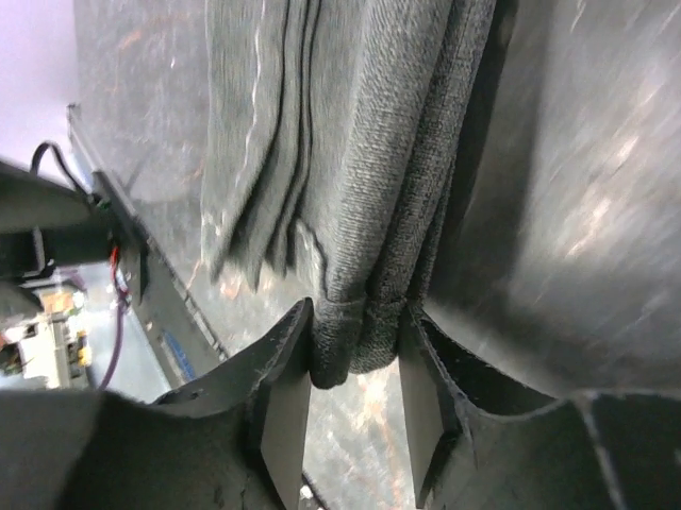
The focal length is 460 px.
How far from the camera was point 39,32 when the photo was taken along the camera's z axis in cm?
63.8

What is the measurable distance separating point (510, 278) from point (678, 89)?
2.34 inches

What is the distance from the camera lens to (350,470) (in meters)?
0.209

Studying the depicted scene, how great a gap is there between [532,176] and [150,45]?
337 mm

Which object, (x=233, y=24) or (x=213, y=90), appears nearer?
(x=233, y=24)

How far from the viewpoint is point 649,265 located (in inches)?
3.89

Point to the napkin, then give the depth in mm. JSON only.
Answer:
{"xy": [380, 159], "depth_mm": 115}

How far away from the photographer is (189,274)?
1.158ft

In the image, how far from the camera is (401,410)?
17.4cm

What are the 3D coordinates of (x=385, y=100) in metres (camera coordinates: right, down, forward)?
(0.011, -0.037, 0.110)

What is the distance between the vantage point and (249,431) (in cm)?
6.6

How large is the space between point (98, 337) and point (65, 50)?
1.413 ft

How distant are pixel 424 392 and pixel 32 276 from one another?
46.6 cm

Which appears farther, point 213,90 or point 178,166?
point 178,166

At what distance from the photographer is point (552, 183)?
0.376ft

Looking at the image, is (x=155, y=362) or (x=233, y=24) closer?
(x=233, y=24)

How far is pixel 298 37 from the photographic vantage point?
0.178 m

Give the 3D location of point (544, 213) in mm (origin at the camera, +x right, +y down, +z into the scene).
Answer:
(53, -11, 117)
